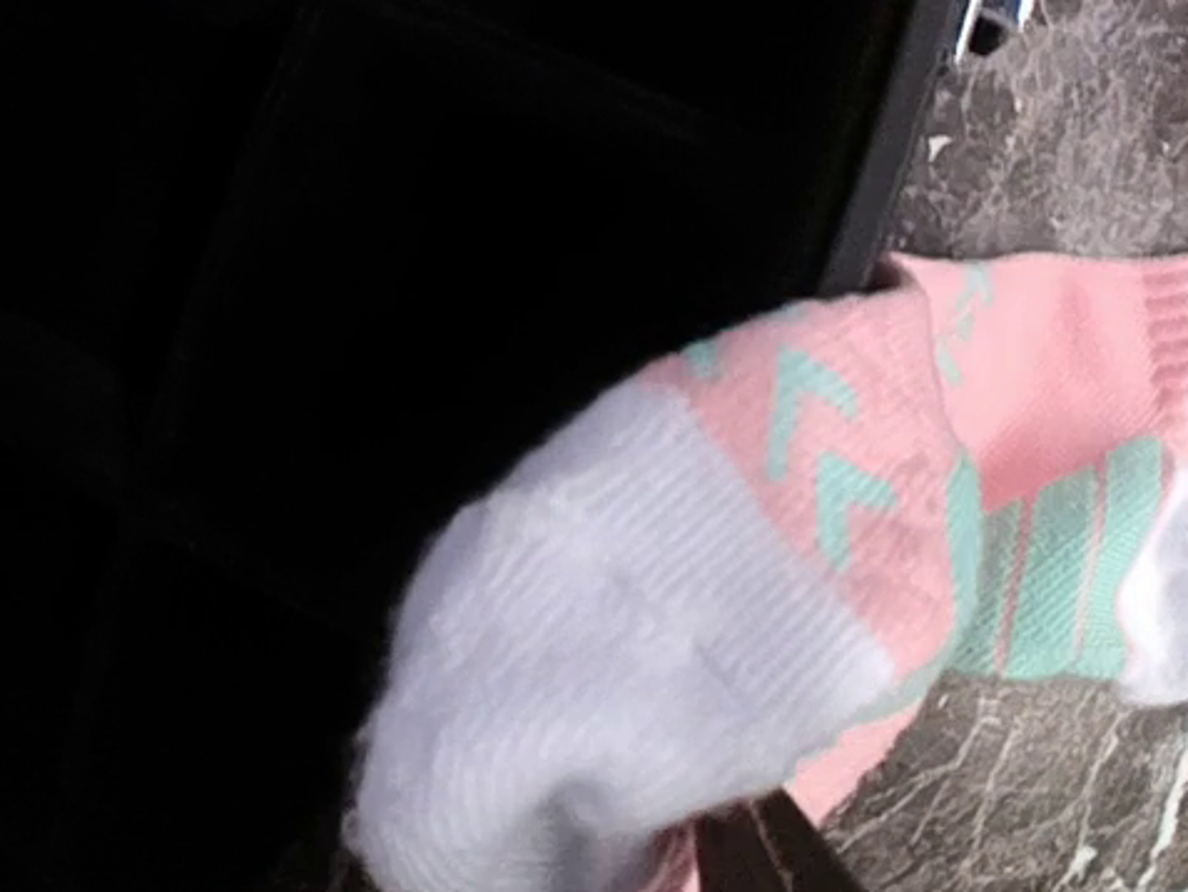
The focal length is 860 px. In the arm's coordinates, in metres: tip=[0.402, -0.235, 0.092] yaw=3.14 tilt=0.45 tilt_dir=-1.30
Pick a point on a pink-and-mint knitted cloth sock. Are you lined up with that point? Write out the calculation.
Pink-and-mint knitted cloth sock: pixel (1024, 467)
Spot straight below the gripper: (557, 787)
Gap right in the picture ~ 0.079 m
Gap up in the picture ~ 0.029 m
Picture right, in the arm's axes = (cos(yaw), sin(yaw)) = (cos(3.14), sin(3.14)) = (-1.000, 0.002)
Picture up, in the arm's axes = (-sin(yaw), cos(yaw)) = (-0.002, -1.000)
Move = gap right * picture right + gap up * picture up = 0.079 * (-1.000, 0.002) + 0.029 * (-0.002, -1.000) = (-0.079, -0.029) m
Target = tip + move = (0.402, -0.235) + (-0.079, -0.029) = (0.323, -0.264) m
Length of the move = sqrt((-0.079)**2 + (-0.029)**2) = 0.084 m
Lined up (within 0.02 m)? 0.084 >= 0.02, so no
